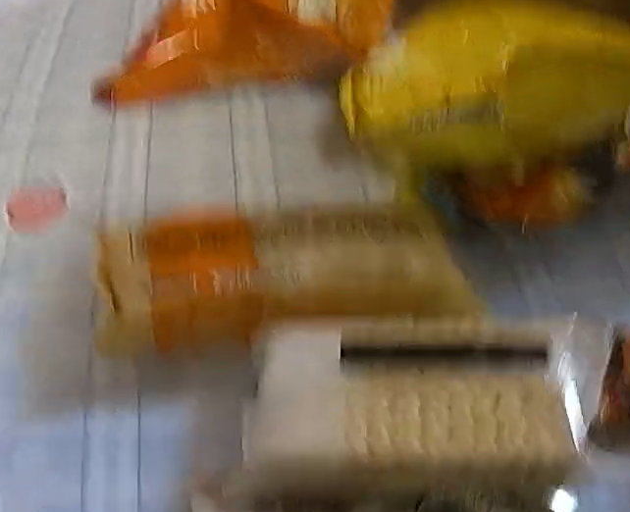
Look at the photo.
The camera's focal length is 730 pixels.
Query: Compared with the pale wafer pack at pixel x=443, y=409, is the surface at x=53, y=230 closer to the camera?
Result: No.
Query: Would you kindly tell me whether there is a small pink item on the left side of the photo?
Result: Yes, there is a small pink item on the left.
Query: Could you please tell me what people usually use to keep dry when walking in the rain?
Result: An umbrella or raincoat.
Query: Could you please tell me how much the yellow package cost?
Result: Can't tell from the photo.
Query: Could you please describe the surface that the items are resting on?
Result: They are on a pale surface with thin, dark stripes.
